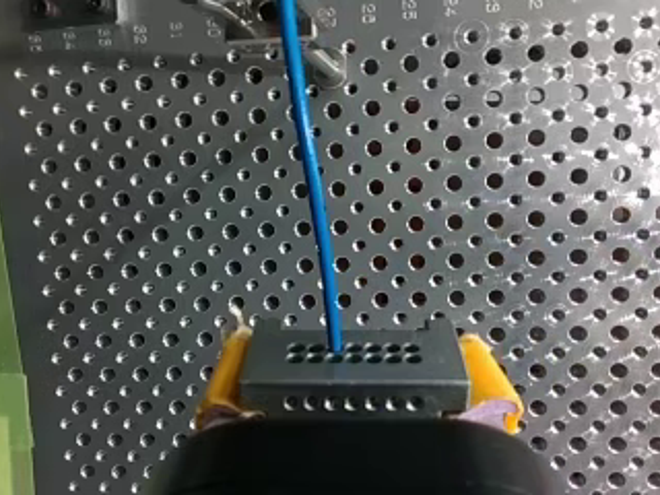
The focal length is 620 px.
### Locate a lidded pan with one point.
The camera can't see the lidded pan from here.

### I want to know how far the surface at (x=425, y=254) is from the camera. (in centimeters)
Approximately 32.3 centimeters.

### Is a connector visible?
Yes

